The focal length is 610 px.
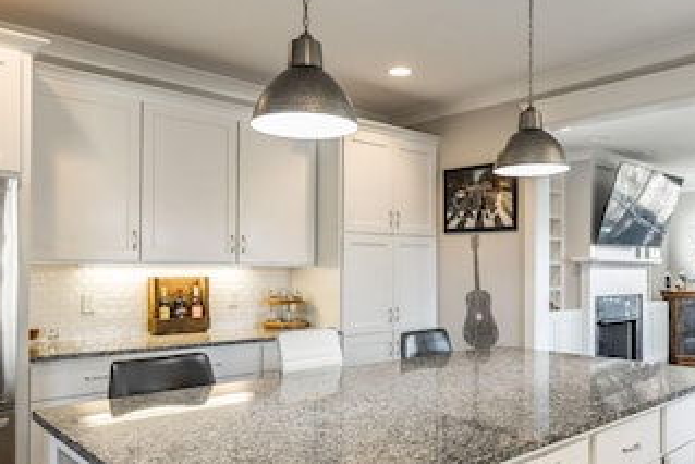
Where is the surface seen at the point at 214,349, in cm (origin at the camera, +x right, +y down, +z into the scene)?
(-78, 71, 367)

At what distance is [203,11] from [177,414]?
7.22 feet

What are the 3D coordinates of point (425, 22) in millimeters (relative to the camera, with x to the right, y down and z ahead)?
(431, -1109, 3301)

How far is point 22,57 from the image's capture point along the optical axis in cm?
303

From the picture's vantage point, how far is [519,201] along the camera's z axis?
14.3ft

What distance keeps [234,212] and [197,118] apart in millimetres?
617

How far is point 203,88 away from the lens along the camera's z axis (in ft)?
13.7

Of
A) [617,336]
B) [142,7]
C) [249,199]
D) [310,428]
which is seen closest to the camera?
[310,428]

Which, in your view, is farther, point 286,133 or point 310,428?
point 286,133

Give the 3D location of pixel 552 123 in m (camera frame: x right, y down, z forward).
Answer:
(1.40, -0.73, 4.08)

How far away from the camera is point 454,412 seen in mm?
1855

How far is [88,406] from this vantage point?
200 centimetres

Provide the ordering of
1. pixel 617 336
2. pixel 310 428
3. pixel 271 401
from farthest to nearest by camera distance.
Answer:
pixel 617 336, pixel 271 401, pixel 310 428

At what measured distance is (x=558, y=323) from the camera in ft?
18.7

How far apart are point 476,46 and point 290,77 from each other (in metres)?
2.05

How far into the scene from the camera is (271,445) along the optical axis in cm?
153

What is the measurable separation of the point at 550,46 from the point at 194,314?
2.77 m

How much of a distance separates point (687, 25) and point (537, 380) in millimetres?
2157

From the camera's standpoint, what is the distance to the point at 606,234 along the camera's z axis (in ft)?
20.7

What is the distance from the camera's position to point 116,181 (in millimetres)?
3566

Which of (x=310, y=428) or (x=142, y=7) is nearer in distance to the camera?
(x=310, y=428)

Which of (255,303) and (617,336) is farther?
(617,336)

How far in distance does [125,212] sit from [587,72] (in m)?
2.97
